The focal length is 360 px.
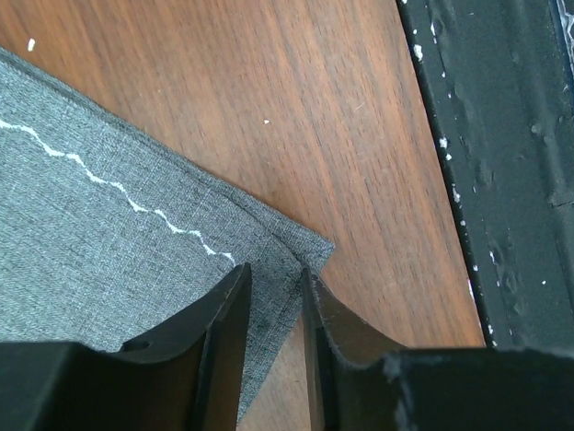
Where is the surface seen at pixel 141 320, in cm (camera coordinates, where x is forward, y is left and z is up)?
(17.4, 7.1, -5.1)

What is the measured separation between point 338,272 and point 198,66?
11.4cm

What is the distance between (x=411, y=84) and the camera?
0.525 feet

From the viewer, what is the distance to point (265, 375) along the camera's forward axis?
0.568 ft

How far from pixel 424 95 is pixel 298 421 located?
0.553 ft

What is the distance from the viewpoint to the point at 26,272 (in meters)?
0.172

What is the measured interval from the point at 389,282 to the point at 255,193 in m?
0.076

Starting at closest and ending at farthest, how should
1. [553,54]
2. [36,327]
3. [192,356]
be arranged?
[192,356] < [553,54] < [36,327]

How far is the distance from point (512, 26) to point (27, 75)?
21.2 centimetres

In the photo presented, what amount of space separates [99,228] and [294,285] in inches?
3.70

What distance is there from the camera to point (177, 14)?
160 millimetres

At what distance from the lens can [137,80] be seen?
6.46 inches

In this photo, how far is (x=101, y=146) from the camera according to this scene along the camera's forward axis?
16.2 centimetres

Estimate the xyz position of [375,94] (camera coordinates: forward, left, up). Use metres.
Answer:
(0.161, -0.040, 0.055)

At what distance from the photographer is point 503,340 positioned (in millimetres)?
169

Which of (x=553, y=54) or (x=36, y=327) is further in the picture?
(x=36, y=327)

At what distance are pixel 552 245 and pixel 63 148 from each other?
22.7 cm

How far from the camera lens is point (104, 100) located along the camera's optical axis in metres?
0.166

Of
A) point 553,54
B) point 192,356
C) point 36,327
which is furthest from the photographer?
point 36,327

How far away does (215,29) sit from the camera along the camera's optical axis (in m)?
0.160

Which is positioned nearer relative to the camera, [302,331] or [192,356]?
[192,356]

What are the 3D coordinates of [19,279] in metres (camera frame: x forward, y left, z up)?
(0.172, 0.127, -0.031)
